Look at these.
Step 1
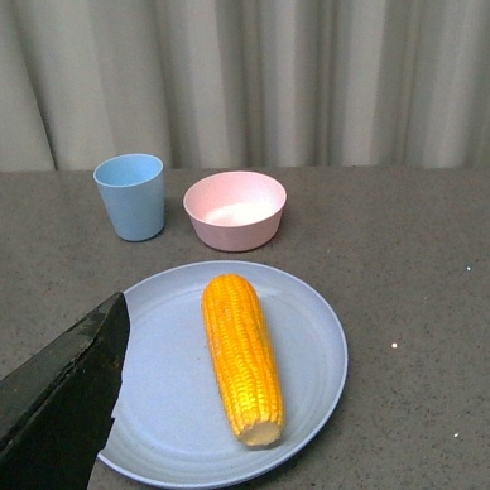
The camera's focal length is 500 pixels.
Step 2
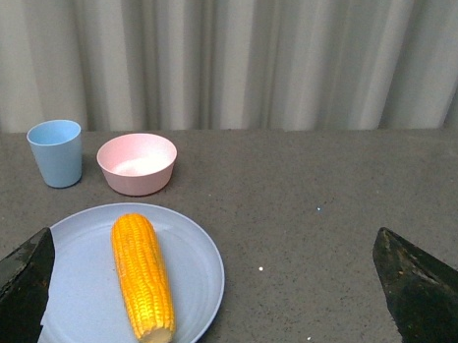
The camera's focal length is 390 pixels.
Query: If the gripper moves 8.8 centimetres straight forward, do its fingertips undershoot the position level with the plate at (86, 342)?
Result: Yes.
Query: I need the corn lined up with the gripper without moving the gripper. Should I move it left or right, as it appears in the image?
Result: Right.
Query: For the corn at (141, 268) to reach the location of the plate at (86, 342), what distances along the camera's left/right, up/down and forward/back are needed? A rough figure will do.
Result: 5 centimetres left / 6 centimetres down / 2 centimetres back.
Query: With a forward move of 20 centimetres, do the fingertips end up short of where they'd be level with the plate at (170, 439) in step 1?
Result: No.
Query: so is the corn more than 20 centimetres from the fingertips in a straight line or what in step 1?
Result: Yes.
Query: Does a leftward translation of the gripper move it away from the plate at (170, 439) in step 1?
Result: No.
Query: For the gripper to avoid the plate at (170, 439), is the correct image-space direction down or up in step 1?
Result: Up.
